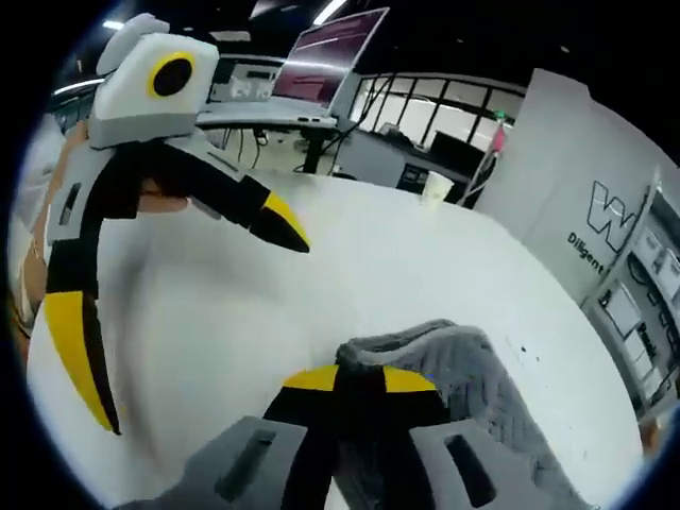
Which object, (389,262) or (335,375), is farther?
(389,262)

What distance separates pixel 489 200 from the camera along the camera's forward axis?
2.119 metres

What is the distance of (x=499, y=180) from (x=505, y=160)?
0.791ft

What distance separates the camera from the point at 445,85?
9.719ft

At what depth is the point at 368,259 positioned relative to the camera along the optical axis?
27.3 cm

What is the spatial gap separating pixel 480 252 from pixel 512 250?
0.813ft

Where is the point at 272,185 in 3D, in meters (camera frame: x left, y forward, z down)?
(0.141, 0.365, -0.140)

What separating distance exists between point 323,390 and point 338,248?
204 millimetres

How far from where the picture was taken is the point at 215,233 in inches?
8.76

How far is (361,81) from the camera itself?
4.968 m

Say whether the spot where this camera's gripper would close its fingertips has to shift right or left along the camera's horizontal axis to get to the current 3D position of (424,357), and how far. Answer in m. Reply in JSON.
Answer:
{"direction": "right", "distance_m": 0.042}

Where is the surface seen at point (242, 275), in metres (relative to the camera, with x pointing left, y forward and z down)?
(0.101, 0.191, 0.011)

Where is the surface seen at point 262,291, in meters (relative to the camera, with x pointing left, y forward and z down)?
(0.078, 0.186, 0.024)

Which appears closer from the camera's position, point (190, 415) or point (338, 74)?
point (190, 415)

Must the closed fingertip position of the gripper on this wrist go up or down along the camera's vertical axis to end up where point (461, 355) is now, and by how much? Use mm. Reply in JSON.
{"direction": "down", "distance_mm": 22}

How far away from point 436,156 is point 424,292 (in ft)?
9.003

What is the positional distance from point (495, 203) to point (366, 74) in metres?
5.449

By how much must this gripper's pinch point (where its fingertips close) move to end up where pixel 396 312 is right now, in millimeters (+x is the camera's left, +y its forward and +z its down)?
(-33, 89, -7)

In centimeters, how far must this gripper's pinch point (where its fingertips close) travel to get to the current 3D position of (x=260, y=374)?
7.5

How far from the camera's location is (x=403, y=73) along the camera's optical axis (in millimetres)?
3669

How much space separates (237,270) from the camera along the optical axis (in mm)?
194

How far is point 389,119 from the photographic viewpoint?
176.33 inches

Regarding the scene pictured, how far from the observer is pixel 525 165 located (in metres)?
1.683

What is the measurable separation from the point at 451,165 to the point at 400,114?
2855 mm

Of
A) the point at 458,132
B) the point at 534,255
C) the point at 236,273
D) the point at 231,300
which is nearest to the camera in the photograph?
the point at 231,300

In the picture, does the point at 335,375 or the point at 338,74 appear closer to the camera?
the point at 335,375

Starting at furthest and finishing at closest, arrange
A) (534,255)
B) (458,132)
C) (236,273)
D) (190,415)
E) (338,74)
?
(458,132)
(534,255)
(338,74)
(236,273)
(190,415)
